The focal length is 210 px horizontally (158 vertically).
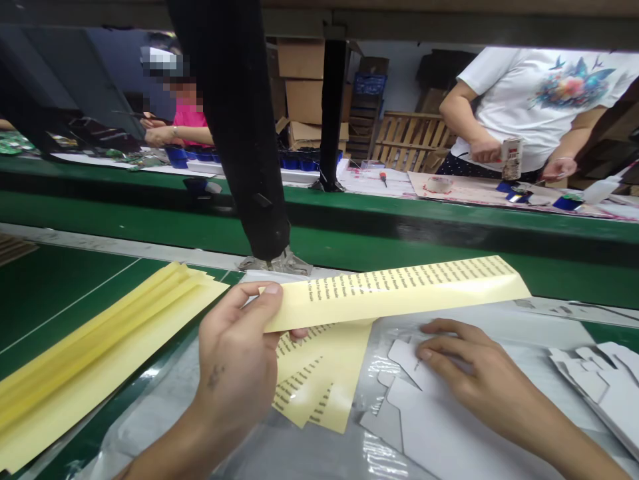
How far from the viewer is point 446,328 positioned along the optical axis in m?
0.244

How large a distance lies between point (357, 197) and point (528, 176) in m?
0.737

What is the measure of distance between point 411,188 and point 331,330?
2.141 feet

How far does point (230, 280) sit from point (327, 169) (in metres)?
0.469

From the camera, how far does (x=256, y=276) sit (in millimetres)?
345

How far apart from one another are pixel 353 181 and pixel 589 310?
67.6 centimetres

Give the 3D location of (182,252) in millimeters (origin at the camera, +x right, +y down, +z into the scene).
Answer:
(-255, 31, 413)

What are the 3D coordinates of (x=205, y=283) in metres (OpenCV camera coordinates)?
(-0.169, 0.086, 0.327)

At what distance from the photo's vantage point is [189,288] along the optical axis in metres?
0.313

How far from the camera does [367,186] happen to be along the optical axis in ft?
2.293

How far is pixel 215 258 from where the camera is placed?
0.395 m

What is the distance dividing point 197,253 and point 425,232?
491 millimetres

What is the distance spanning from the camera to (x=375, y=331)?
0.268m

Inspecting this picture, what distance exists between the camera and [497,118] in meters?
0.661

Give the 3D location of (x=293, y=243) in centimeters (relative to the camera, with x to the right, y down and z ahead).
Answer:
(-5.1, 1.0, 43.9)

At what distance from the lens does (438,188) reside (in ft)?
2.180

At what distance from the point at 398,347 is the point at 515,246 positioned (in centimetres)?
41.8

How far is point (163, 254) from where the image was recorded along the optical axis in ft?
1.317
